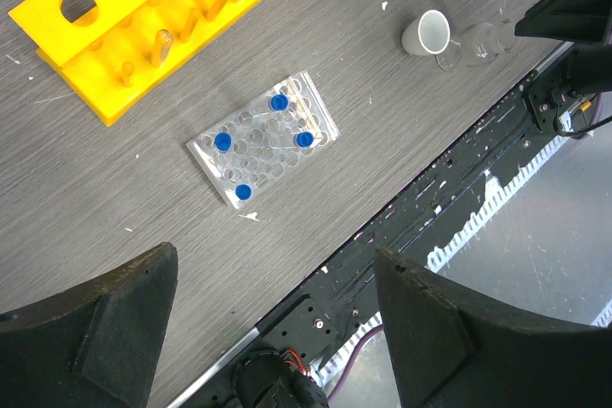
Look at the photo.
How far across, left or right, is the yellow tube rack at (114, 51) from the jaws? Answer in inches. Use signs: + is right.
-5.4
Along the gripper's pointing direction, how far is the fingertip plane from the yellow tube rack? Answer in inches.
8.4
